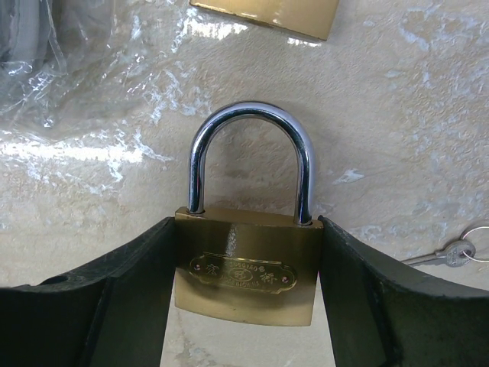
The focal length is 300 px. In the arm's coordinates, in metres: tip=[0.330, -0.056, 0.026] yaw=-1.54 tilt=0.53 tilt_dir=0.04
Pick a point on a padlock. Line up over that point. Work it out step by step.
Padlock: pixel (248, 264)
Where the gripper would land: (247, 224)
Offset right in the image ≈ 0.001 m
Offset up in the image ≈ -0.005 m
Image right, in the arm's axes = (cos(yaw), sin(yaw)) = (cos(-1.54), sin(-1.54)) = (0.031, -1.000)
Image up, in the arm's axes = (-sin(yaw), cos(yaw)) = (1.000, 0.031)
Move = offset right × image right + offset up × image up = 0.001 × (0.031, -1.000) + (-0.005) × (1.000, 0.031) = (-0.005, -0.001) m
New position = tip + move = (0.330, -0.056) + (-0.005, -0.001) = (0.325, -0.057) m
Length of the move = √((-0.005)² + (-0.001)²) = 0.005 m
Lined up to begin with (within 0.02 m)? 0.005 < 0.02, so yes
